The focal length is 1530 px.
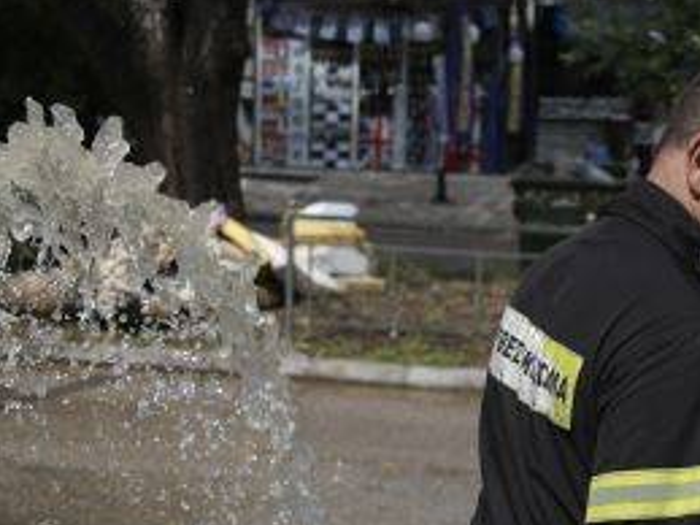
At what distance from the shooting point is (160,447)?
919 centimetres

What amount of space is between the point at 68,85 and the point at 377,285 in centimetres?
368

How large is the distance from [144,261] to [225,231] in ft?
19.1

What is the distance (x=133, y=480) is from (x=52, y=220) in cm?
250

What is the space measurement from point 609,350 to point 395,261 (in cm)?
1164

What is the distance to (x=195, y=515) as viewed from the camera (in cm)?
773

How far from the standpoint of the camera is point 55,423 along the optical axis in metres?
9.72

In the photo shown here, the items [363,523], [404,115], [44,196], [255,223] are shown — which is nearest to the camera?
[44,196]

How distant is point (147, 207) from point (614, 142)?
2236 cm

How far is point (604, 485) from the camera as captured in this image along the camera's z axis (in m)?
2.30

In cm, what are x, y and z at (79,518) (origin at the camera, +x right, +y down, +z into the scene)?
(-135, 128, 767)

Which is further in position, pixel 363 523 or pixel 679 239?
pixel 363 523

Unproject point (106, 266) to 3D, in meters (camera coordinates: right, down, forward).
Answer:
(-1.59, 0.03, 10.07)

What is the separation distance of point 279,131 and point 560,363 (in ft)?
89.5

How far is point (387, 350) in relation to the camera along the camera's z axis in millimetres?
12154

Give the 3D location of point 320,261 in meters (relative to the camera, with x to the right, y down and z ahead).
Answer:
(-0.28, -0.01, 14.47)

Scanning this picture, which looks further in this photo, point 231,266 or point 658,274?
point 231,266

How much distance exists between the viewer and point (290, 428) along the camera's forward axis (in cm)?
630

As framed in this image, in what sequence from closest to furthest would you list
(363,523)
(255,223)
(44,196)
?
(44,196) → (363,523) → (255,223)

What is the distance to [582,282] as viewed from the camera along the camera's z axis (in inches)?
97.9

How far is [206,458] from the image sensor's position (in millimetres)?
9146

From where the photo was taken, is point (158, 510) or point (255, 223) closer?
point (158, 510)

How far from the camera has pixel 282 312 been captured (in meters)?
13.1
